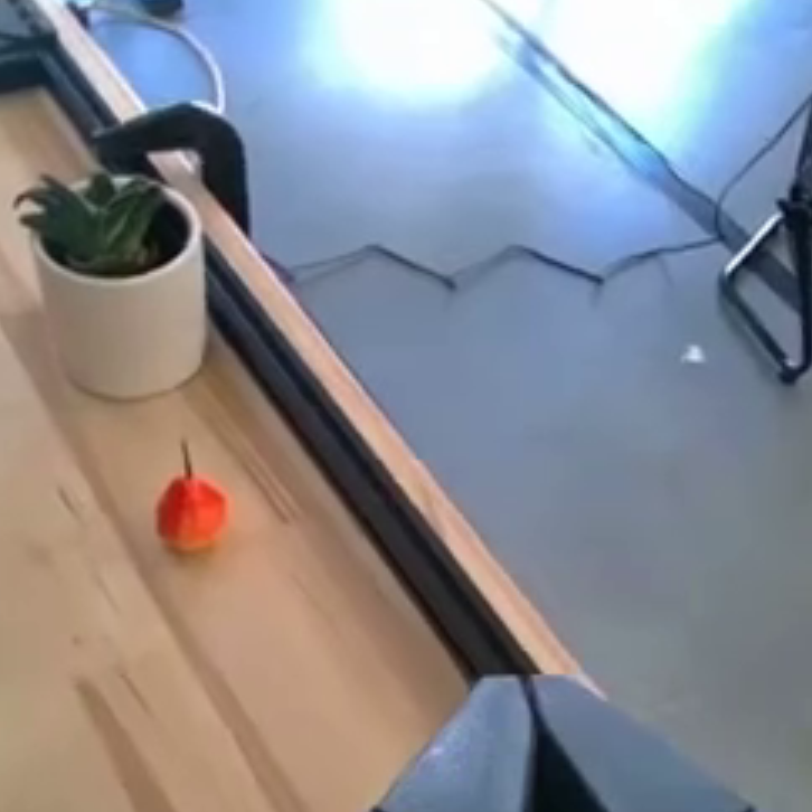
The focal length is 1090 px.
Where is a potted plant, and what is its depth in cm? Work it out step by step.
Location: (115, 226)
Edge pixels: (96, 175), (155, 389)
Apparent span = sqrt((155 - 96)**2 + (389 - 175)**2) = 222 px
True span ~ 10.0 cm
Distance = focal length * true span / apparent span = 1090 * 10.0 / 222 = 49.1 cm
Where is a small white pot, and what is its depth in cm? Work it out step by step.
Location: (129, 323)
Edge pixels: (48, 315), (203, 283)
Apparent span = sqrt((203 - 48)**2 + (315 - 283)**2) = 158 px
True span ~ 7.1 cm
Distance = focal length * true span / apparent span = 1090 * 7.1 / 158 = 49.0 cm
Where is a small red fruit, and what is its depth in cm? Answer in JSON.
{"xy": [189, 508], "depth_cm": 46.1}
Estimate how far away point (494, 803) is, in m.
0.075
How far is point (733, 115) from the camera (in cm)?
237.0
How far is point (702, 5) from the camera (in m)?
2.659
